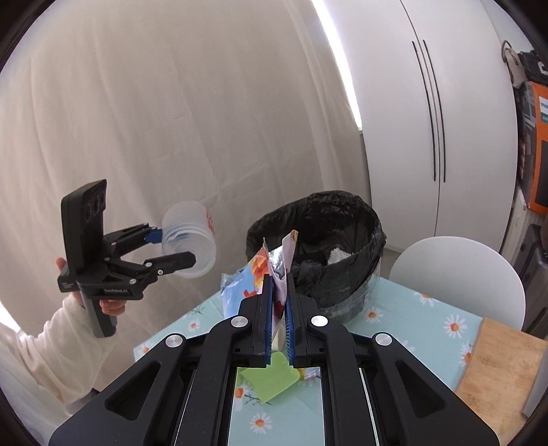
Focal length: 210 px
From the camera, how far is the black-lined bin at (319,254)?
Approximately 47.1 cm.
From the camera, how far is the surface at (347,126)?
Approximately 106.8 cm.
From the camera, how far is the surface at (235,229)?
Approximately 78.7 cm.
From the camera, how far is the surface at (357,141)?
Approximately 115.5 cm.
From the camera, how far is the surface at (279,220)?
Approximately 45.8 cm.
From the camera, how far is the surface at (167,173)?
Approximately 59.1 cm.
